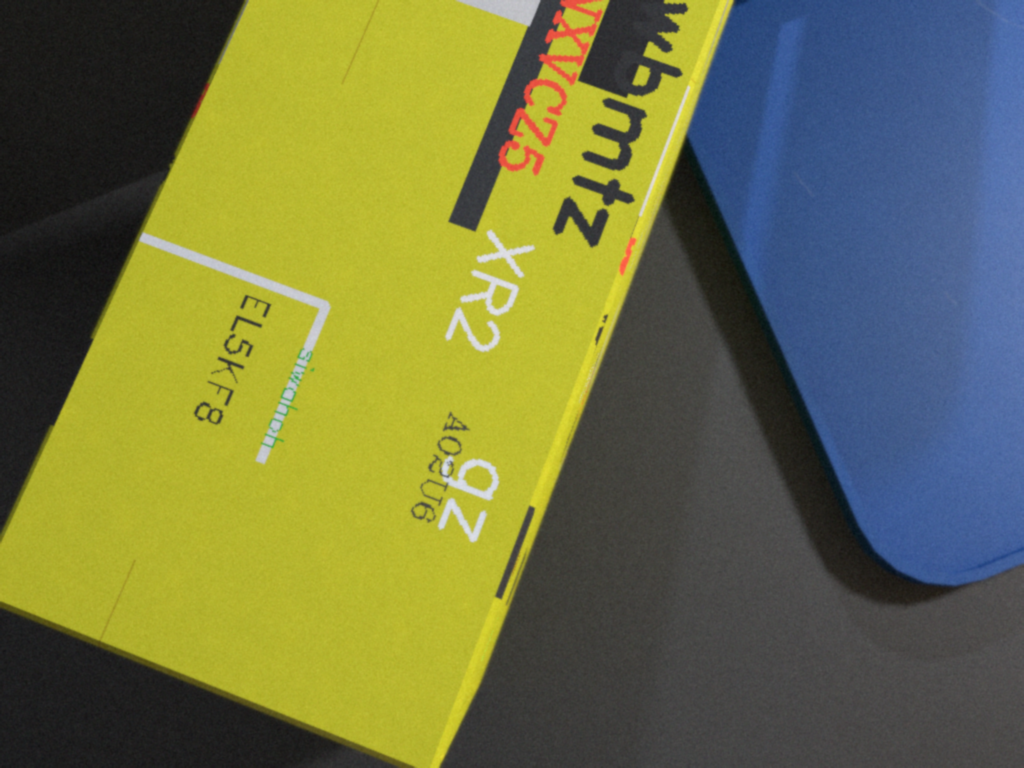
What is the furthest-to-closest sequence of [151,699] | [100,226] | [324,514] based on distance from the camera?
[100,226] > [151,699] > [324,514]

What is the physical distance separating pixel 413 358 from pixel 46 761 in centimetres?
25.7

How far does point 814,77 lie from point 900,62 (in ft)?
0.092

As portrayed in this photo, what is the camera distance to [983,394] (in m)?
0.365

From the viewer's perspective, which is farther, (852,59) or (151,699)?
(852,59)

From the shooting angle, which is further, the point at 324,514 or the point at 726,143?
the point at 726,143

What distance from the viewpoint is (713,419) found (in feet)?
1.205

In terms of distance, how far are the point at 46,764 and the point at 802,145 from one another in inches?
11.55

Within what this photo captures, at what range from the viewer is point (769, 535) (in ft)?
1.183

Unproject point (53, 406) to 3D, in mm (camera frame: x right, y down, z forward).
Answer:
(-140, 7, 368)

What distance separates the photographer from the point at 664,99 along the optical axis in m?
0.159

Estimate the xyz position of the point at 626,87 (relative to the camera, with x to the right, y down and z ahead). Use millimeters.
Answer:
(15, -39, 160)

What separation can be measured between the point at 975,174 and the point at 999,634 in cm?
14.1

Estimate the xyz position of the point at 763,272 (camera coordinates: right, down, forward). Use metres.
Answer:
(0.078, -0.034, 0.373)

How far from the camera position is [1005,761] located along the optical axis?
34.9cm

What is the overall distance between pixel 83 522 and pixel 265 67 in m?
0.063

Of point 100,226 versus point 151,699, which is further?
point 100,226

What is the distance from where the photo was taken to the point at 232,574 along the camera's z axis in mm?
148

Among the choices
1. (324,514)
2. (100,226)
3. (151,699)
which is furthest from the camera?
(100,226)

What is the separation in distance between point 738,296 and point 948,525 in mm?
92

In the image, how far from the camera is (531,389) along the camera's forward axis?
0.152 m

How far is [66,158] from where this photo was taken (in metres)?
0.350

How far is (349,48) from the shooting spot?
16.1 cm
